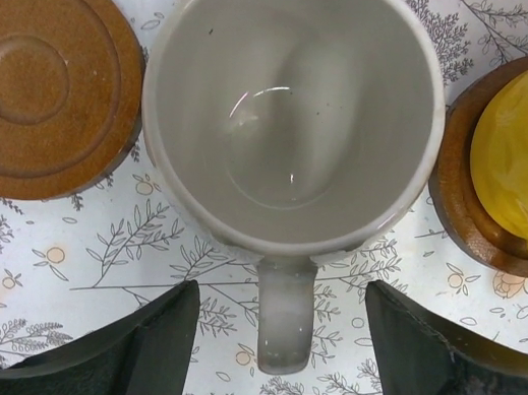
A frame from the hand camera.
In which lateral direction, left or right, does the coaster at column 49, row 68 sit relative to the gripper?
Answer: left
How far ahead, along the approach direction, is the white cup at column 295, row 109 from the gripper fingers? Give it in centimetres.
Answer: 7 cm
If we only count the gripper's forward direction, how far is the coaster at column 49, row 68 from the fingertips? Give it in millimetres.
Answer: 95 mm
